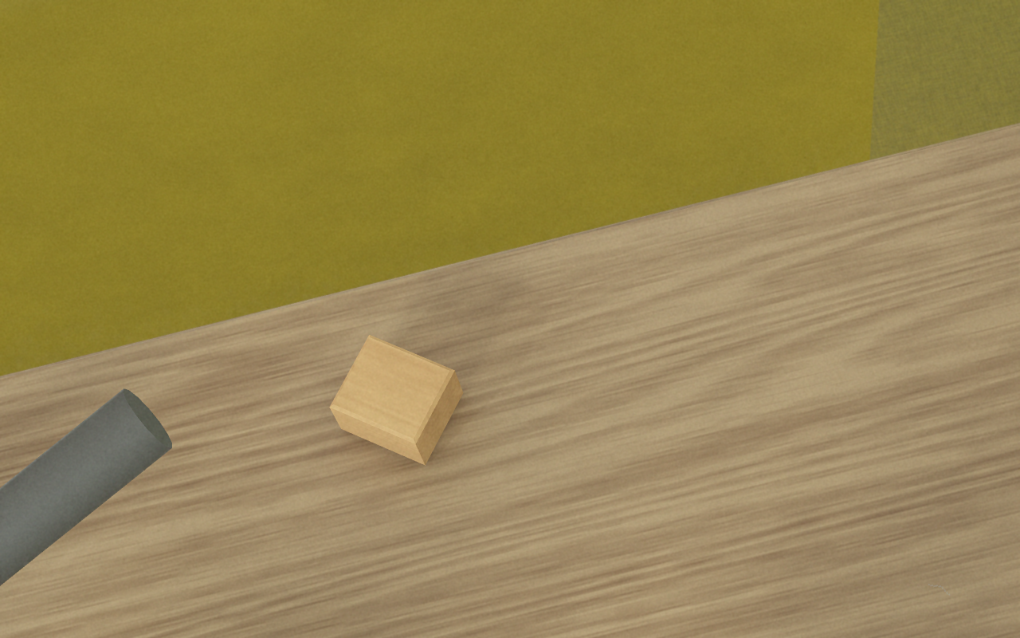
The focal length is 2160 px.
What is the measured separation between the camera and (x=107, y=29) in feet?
3.65

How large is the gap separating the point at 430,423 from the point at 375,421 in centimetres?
1.7

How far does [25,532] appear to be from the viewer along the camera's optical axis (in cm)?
61.2

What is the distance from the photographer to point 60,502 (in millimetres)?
612

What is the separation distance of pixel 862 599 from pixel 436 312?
0.537 feet

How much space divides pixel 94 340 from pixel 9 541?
2.687 feet

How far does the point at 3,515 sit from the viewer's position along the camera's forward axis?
2.007ft

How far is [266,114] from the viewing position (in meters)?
1.22

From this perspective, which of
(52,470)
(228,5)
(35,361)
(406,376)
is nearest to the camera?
(52,470)

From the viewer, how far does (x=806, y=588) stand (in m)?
0.64

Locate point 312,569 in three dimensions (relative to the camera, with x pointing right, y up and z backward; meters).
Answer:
(-0.061, -0.077, -0.665)

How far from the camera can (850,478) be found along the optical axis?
655mm

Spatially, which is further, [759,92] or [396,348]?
[759,92]

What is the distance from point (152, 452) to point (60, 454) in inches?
1.02

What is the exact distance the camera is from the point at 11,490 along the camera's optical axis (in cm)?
61.4

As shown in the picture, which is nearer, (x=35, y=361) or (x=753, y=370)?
(x=753, y=370)

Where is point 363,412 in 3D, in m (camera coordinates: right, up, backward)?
(-0.045, -0.029, -0.661)

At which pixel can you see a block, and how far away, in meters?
[397,399], 0.662 meters
